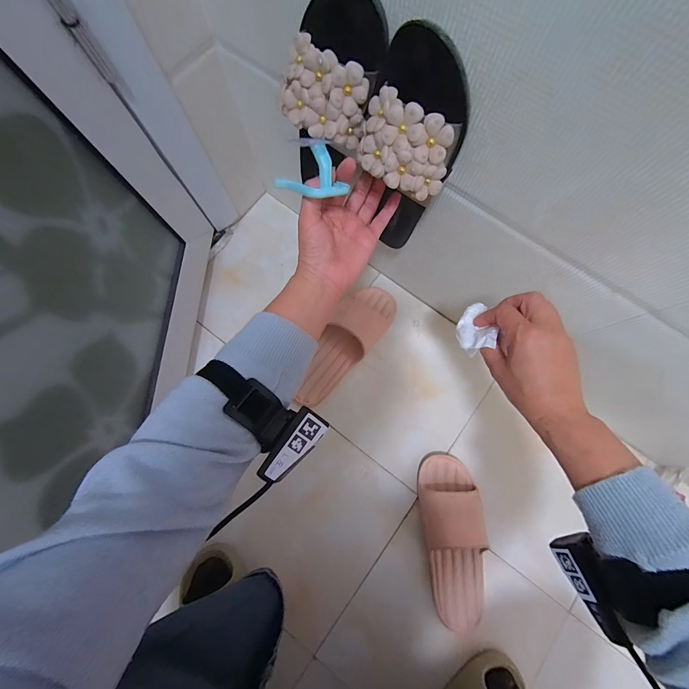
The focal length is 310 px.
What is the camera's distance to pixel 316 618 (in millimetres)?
506

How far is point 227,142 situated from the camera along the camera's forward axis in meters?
0.50

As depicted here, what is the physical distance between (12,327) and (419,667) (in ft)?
2.35

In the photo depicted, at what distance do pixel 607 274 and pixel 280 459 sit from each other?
71.9 cm

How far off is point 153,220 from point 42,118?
6.02 inches

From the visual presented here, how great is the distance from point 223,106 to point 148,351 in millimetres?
379

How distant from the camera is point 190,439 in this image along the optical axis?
9.09 inches

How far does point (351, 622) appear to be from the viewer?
50.8 cm

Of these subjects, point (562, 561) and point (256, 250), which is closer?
point (562, 561)

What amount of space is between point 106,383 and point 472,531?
56.9 centimetres

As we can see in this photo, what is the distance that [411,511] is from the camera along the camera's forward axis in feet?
1.77

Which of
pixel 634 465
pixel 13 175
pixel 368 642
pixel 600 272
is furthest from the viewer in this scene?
pixel 600 272

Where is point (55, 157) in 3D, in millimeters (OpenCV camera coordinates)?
(-285, -185, 302)

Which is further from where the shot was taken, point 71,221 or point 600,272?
point 600,272

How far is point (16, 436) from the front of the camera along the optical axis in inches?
11.41

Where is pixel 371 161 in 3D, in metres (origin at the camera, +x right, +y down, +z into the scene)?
(0.025, -0.172, 0.289)

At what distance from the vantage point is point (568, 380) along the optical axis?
0.27 meters

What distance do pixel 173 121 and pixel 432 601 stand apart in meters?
0.82

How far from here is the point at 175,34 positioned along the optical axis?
0.35 m

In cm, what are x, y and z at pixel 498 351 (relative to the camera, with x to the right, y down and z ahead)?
(16.2, 0.8, 32.2)

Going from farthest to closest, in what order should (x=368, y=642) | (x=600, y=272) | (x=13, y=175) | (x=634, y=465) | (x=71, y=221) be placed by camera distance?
(x=600, y=272), (x=368, y=642), (x=71, y=221), (x=13, y=175), (x=634, y=465)

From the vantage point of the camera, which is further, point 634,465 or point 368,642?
point 368,642

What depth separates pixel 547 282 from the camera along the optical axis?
14.72 inches
